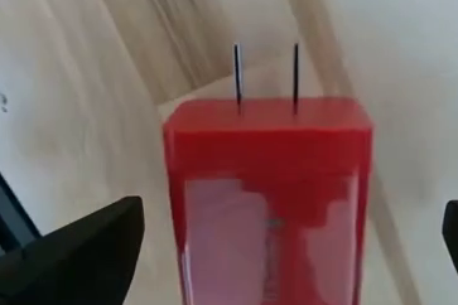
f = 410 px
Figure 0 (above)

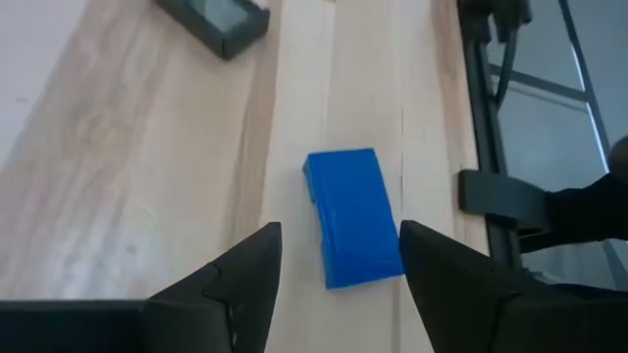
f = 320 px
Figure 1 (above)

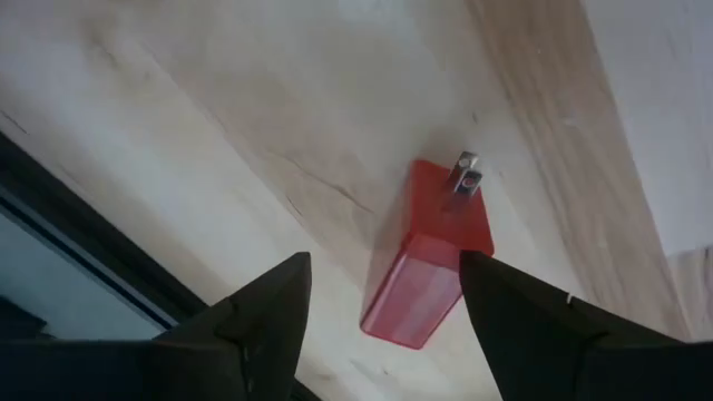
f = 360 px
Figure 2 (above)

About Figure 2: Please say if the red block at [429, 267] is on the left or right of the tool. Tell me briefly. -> My answer: right.
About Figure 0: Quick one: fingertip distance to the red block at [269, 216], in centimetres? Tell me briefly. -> 2.4 centimeters.
